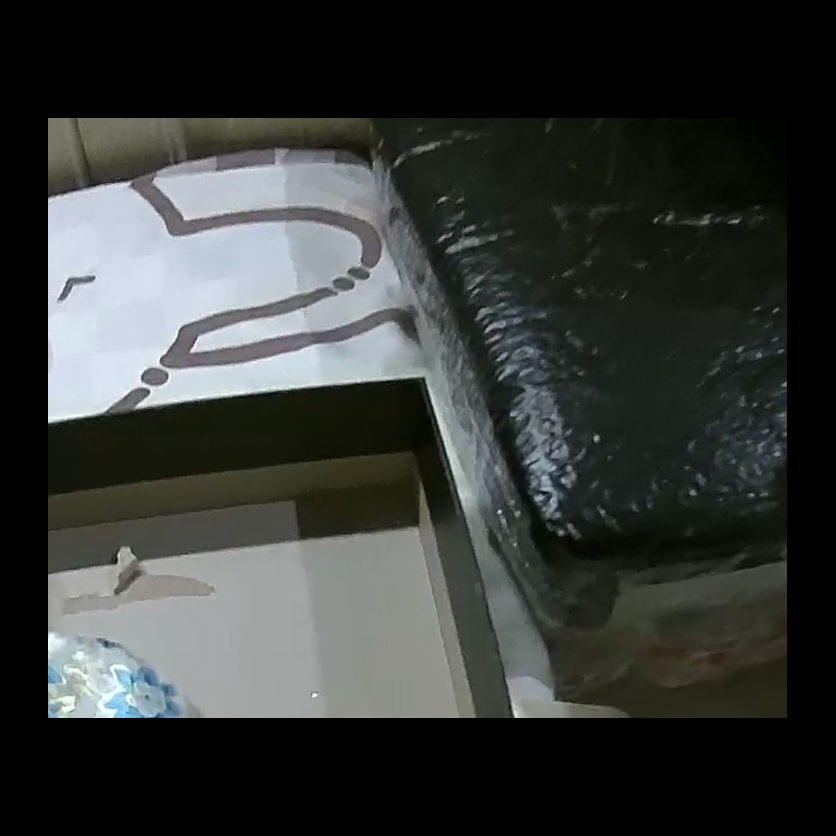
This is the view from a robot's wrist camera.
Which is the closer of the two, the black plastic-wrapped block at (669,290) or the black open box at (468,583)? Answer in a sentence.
When the black plastic-wrapped block at (669,290) and the black open box at (468,583) are compared by distance to the camera, the closer is the black open box.

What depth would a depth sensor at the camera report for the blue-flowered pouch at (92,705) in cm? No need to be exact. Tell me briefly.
The depth of the blue-flowered pouch at (92,705) is 25 centimetres.

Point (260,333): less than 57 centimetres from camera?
yes

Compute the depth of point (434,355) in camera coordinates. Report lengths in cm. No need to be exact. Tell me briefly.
The range from the camera to point (434,355) is 37 centimetres.

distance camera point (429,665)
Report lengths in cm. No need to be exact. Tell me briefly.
Point (429,665) sits 30 centimetres from the camera.

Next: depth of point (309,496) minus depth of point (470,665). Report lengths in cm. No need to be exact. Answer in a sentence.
The depth of point (309,496) exceeds that of point (470,665) by 8 centimetres.

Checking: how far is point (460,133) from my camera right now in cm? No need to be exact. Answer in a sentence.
The estimated depth of point (460,133) from the camera is 40 centimetres.

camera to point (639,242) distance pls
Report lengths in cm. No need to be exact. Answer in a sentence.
The distance between the camera and point (639,242) comes out to 34 centimetres.

